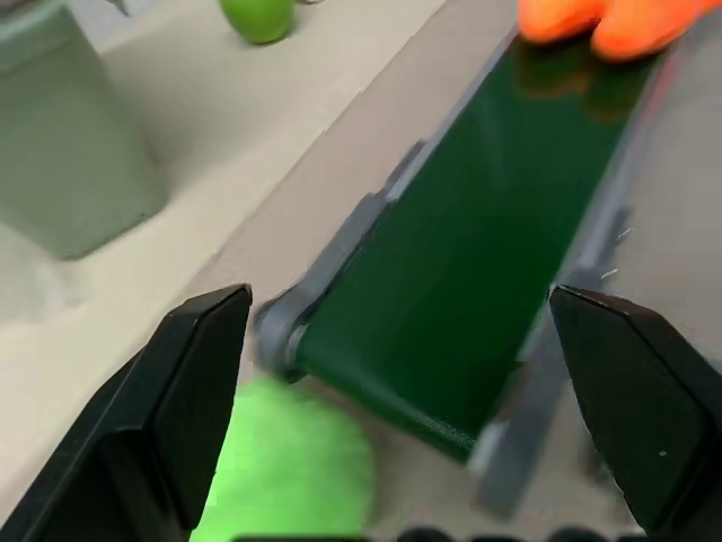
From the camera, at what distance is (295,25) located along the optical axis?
1.539 feet

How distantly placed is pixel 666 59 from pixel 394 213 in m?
0.166

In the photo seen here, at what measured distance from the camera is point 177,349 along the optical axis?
0.226ft

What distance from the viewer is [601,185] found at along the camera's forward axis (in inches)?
7.54

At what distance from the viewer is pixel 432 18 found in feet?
1.406

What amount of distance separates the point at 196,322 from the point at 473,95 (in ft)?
0.731

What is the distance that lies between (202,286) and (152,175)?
10.2 cm

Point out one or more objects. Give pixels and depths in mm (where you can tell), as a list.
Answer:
- toy (598,17): 235 mm
- belt (485,260)

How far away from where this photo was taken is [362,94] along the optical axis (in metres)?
0.376

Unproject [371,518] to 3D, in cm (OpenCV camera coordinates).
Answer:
(0.5, 10.2, 18.2)

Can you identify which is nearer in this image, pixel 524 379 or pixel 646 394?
pixel 646 394

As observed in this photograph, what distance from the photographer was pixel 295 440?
17.1 cm

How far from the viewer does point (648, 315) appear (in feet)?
0.253

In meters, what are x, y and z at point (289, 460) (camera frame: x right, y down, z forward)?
(-0.027, 0.071, 0.166)

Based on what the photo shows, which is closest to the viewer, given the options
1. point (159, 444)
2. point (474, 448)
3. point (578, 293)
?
point (159, 444)

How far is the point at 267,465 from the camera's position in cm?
16.4

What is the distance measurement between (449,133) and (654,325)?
0.180 m

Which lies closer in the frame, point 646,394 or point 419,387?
point 646,394
